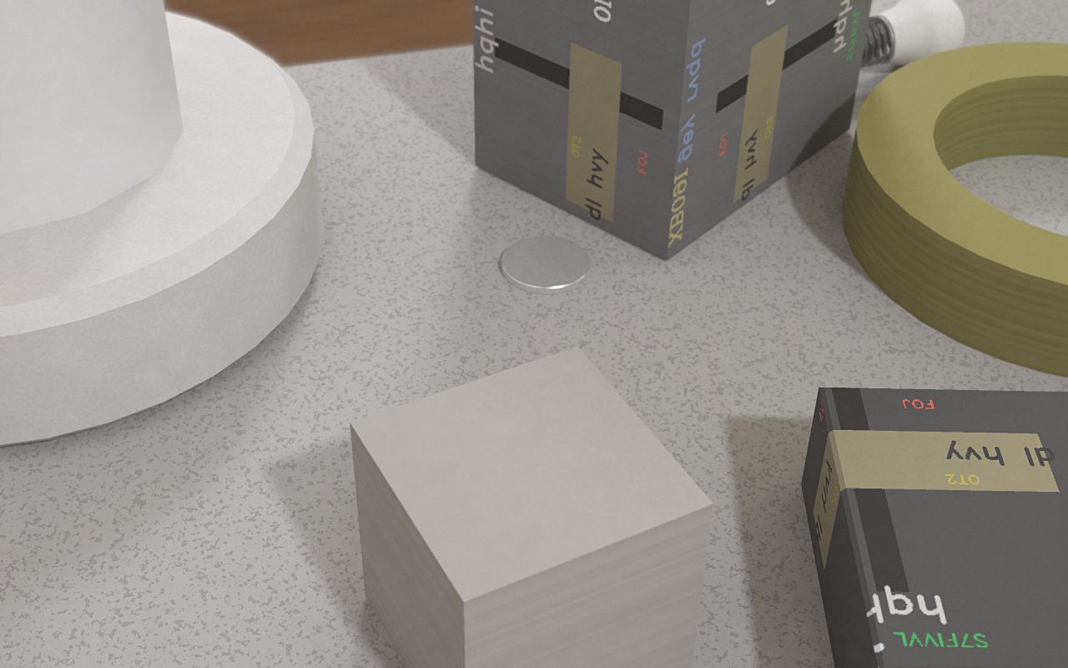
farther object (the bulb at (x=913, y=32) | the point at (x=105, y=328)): the bulb at (x=913, y=32)
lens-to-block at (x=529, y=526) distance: 8.7 in
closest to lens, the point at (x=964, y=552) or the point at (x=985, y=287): the point at (x=964, y=552)
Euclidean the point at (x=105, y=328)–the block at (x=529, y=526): 4.2 in
